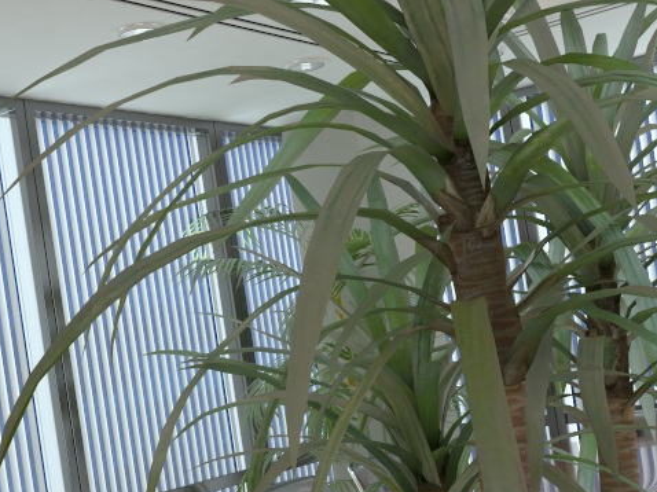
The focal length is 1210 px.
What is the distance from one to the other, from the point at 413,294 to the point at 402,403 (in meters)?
6.69

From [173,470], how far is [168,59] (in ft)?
8.27

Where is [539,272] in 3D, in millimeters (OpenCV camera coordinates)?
(203, 26, 1162)

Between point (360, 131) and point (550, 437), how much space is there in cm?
759

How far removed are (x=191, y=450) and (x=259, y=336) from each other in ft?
3.51

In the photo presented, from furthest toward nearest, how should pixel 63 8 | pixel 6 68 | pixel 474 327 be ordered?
pixel 6 68
pixel 63 8
pixel 474 327

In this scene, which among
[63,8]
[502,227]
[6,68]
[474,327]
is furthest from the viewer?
[502,227]

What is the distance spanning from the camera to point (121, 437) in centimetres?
698

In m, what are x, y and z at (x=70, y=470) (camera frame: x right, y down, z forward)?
(-1.37, 1.20, 6.41)

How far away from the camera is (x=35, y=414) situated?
6478 millimetres

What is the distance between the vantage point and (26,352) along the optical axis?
6.51 metres

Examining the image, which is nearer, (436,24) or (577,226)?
(436,24)

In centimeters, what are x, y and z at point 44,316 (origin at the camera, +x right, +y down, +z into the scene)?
(-151, 38, 648)

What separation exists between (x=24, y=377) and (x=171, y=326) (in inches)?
50.6

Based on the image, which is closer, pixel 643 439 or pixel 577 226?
pixel 577 226

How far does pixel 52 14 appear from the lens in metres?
5.25

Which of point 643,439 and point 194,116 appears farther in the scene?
point 194,116

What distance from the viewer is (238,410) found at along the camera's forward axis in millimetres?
7808

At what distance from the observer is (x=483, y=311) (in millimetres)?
820

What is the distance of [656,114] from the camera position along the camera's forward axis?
8.04 m

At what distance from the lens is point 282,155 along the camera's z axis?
120 centimetres

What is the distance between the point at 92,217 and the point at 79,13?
1.96 m

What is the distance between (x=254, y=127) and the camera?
952mm
